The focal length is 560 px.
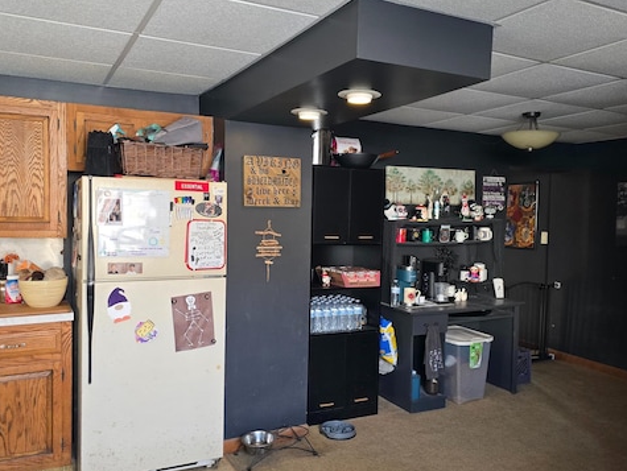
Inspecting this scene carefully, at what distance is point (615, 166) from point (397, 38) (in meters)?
4.41

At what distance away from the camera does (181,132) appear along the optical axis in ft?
10.9

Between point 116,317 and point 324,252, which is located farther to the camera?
point 324,252

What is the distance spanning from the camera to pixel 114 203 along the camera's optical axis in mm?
3010

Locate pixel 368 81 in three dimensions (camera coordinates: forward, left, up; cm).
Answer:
(242, -24, 67)

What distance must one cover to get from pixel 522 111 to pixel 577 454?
2.48m

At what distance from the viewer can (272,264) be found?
3746 mm

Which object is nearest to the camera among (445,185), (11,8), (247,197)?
(11,8)

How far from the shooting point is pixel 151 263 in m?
3.12

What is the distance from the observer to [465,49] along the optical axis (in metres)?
2.34

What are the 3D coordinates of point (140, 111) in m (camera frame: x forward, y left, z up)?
(3.53, 1.09, 0.78)

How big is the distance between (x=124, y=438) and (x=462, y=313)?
2899 mm

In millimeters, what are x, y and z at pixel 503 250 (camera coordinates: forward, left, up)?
(5513, -1876, -144)

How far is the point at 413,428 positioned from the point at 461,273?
168 centimetres

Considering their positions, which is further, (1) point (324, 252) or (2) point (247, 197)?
(1) point (324, 252)

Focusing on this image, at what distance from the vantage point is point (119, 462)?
10.1 ft

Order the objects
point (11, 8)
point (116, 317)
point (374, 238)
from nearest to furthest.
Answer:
point (11, 8) → point (116, 317) → point (374, 238)

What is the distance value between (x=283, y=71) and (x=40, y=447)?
2.40 metres

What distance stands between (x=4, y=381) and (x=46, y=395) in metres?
0.22

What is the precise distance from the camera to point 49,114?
10.7 ft

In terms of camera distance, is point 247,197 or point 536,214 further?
point 536,214

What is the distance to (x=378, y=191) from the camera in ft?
14.0

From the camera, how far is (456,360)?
4.53 m
